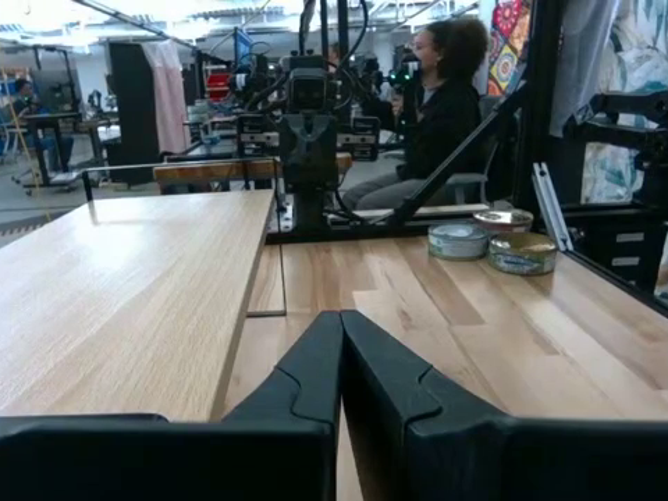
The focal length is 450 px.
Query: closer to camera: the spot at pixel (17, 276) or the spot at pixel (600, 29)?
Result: the spot at pixel (17, 276)
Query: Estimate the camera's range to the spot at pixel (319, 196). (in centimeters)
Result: 75.0 centimeters
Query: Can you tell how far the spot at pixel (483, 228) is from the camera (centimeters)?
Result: 68.5 centimeters
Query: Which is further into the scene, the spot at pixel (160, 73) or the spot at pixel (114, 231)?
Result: the spot at pixel (160, 73)
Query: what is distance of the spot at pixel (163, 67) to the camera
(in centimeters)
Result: 461.6 centimeters
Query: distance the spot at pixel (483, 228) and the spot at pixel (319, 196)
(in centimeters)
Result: 26.1 centimeters
